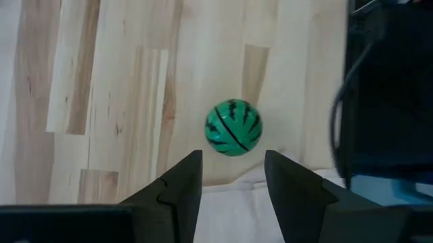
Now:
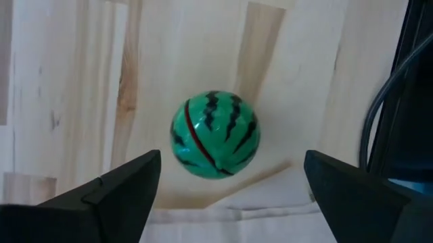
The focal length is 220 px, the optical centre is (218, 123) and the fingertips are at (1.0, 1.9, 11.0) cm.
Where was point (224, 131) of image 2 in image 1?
[241, 120]
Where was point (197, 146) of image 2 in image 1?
[226, 130]
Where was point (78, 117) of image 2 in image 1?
[134, 125]
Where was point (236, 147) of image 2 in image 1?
[249, 129]
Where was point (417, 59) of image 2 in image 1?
[357, 73]
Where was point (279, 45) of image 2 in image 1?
[268, 70]
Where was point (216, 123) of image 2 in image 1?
[236, 115]
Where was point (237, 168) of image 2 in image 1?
[251, 145]
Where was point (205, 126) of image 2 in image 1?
[229, 117]
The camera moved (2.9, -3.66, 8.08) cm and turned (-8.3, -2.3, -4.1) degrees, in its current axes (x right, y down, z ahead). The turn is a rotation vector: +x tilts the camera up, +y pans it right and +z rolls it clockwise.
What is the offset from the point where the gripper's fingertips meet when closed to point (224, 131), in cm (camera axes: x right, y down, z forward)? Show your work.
Same point in image 1: (241, 120)
Lens distortion: small
With the camera's turn undone = (241, 120) rotated by (8.3, 2.3, 4.1) degrees = (252, 90)
Disparity in y = 90 - 131 = -41 px
Pixels from centre = 90 - 123 = -33 px
Depth = (focal length * move down - pixels from centre * move ahead) / disparity = (220 * (-3.66) - (-33) * 8.08) / (-41) = (-805.2 - (-266.64)) / (-41) = -538.56 / (-41) = 13.1 cm
Right of the camera = (x - centre x) * depth / focal length = (224 - 218) * 13.1 / 220 = 0.4 cm
Down from the camera = (y - centre y) * depth / focal length = (131 - 123) * 13.1 / 220 = 0.5 cm
From the fingertips = (right, down, depth) - fingertips = (0.4, 0.5, 13.1) - (1.0, 1.9, 11.0) = (-0.6, -1.4, 2.1) cm
Would closing now pinch that exact spot? no
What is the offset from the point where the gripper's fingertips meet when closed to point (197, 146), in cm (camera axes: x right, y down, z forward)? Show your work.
Same point in image 1: (226, 130)
Lens distortion: small
With the camera's turn undone = (226, 130) rotated by (8.3, 2.3, 4.1) degrees = (236, 99)
Disparity in y = 99 - 146 = -47 px
Pixels from centre = 99 - 123 = -24 px
Depth = (focal length * move down - pixels from centre * move ahead) / disparity = (220 * (-3.66) - (-24) * 8.08) / (-47) = (-805.2 - (-193.92)) / (-47) = -611.28 / (-47) = 13.0 cm
Right of the camera = (x - centre x) * depth / focal length = (197 - 218) * 13.0 / 220 = -1.2 cm
Down from the camera = (y - centre y) * depth / focal length = (146 - 123) * 13.0 / 220 = 1.4 cm
From the fingertips = (right, down, depth) - fingertips = (-1.2, 1.4, 13.0) - (1.0, 1.9, 11.0) = (-2.2, -0.5, 2.0) cm
Would closing now pinch that exact spot? no
